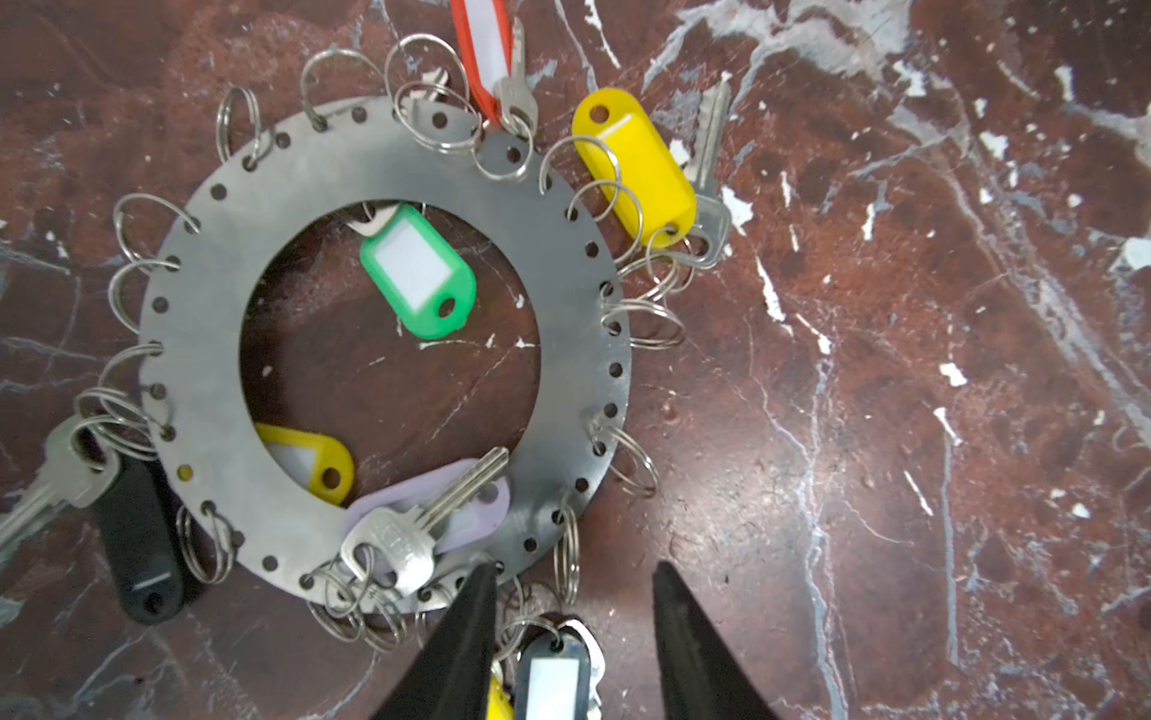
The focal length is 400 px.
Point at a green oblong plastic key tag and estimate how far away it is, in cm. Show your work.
Pixel: (425, 281)
Edges: (390, 304), (451, 248)
Apparent span = sqrt((451 - 390)^2 + (304 - 248)^2) = 83 px
Real span: about 2.2 cm
Depth = focal length * real span / apparent span = 400 * 2.2 / 83 = 10.6 cm
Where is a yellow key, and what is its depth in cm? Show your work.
Pixel: (313, 458)
Edges: (263, 423), (351, 486)
Apparent span = sqrt((351 - 263)^2 + (486 - 423)^2) = 108 px
Real span: about 3.2 cm
Depth = focal length * real span / apparent span = 400 * 3.2 / 108 = 11.9 cm
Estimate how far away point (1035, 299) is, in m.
0.124
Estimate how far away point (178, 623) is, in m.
0.125
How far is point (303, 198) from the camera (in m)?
0.118
